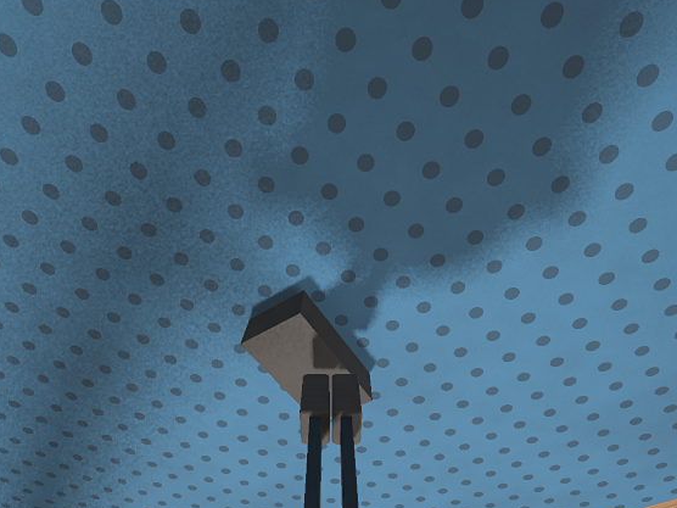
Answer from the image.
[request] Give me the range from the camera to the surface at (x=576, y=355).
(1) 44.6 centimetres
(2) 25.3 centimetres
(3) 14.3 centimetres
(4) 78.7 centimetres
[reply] (3) 14.3 centimetres
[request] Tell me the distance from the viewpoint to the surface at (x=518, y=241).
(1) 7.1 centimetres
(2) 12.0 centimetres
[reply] (2) 12.0 centimetres
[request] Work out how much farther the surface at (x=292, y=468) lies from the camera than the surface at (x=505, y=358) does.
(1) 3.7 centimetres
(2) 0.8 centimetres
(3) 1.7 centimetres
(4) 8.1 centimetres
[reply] (1) 3.7 centimetres
